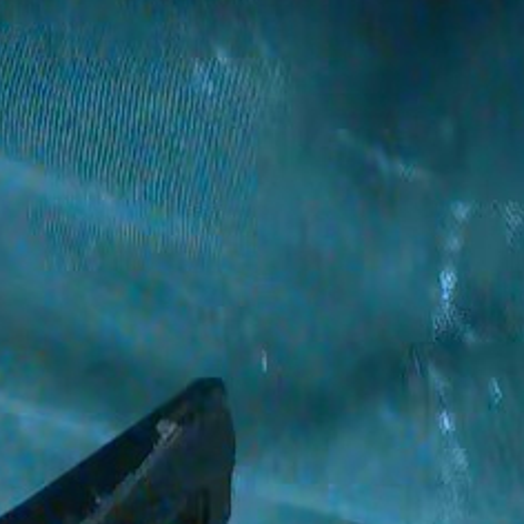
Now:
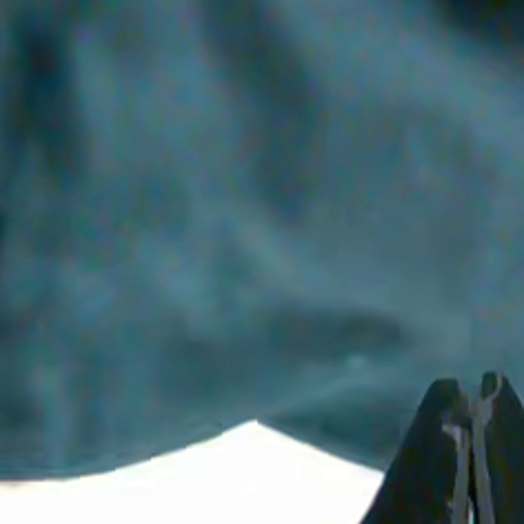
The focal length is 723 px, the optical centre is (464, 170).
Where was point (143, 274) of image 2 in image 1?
out of view
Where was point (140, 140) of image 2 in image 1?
out of view
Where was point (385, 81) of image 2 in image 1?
out of view
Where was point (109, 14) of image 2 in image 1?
out of view
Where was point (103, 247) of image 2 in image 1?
out of view
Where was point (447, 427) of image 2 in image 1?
on the gripper
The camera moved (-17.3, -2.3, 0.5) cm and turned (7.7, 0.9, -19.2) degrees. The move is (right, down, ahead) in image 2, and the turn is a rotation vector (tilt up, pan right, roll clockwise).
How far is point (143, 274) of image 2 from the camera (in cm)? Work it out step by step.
Match in image 1: out of view, so can't triangulate
Depth ≈ 22.9 cm
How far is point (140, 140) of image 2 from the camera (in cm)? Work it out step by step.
Match in image 1: out of view, so can't triangulate
Depth ≈ 21.6 cm
